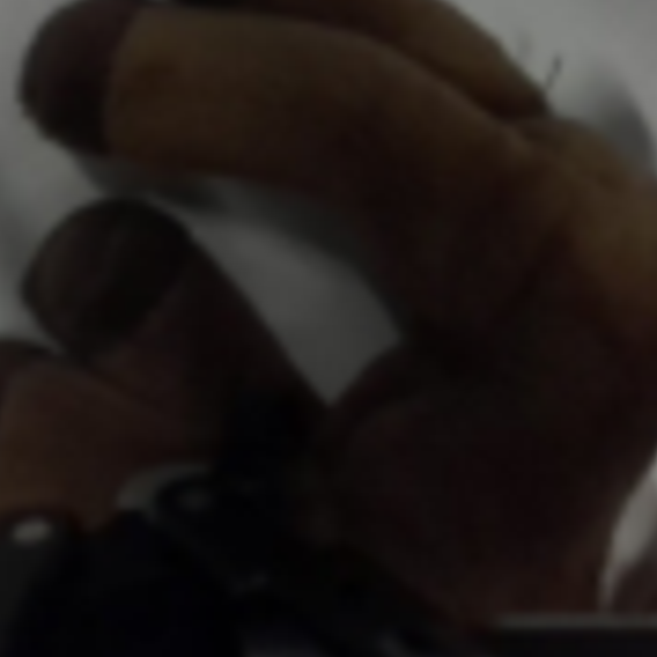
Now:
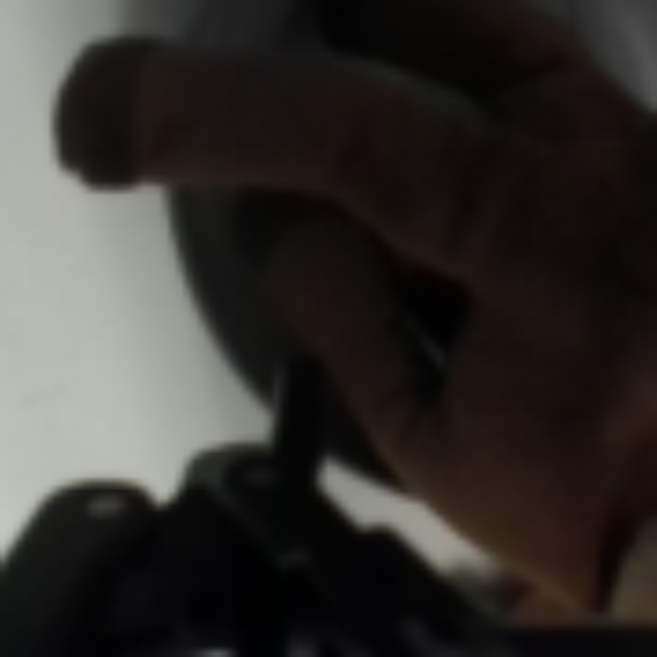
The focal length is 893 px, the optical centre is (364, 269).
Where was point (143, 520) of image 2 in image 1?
on the gripper
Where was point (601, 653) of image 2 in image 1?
on the gripper
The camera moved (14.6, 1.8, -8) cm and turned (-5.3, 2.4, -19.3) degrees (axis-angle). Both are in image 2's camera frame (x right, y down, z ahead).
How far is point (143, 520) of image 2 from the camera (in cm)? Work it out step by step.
In image 1: it moves with the camera, so can't triangulate
Estimated depth ≈ 10.2 cm
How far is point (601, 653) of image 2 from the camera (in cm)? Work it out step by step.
In image 1: it moves with the camera, so can't triangulate
Estimated depth ≈ 8.5 cm
